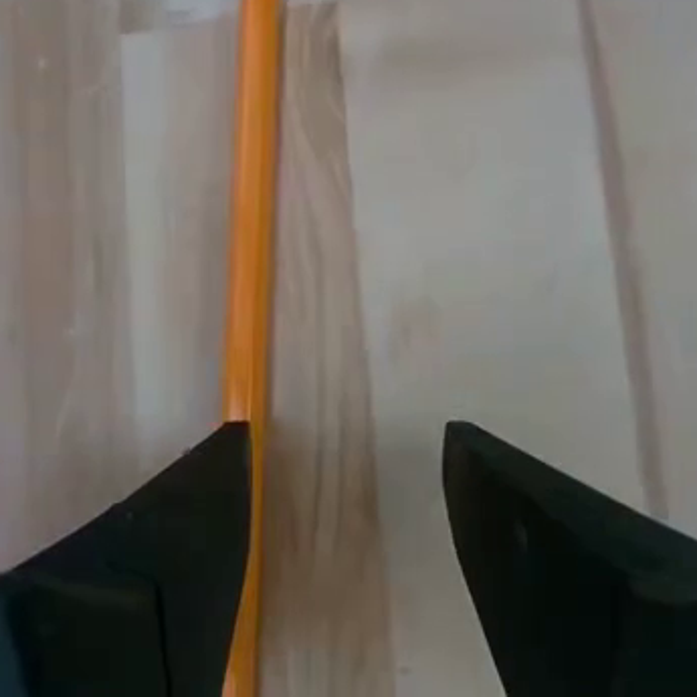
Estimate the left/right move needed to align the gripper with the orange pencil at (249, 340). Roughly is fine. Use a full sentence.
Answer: The lateral move that lines the hand up with the orange pencil at (249, 340) is 2 cm left.
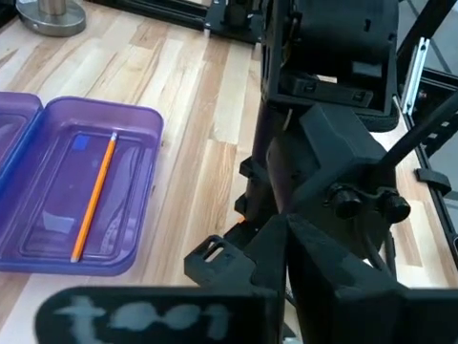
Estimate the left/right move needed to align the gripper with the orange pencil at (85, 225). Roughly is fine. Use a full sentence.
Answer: The lateral move that lines the hand up with the orange pencil at (85, 225) is 20 cm left.
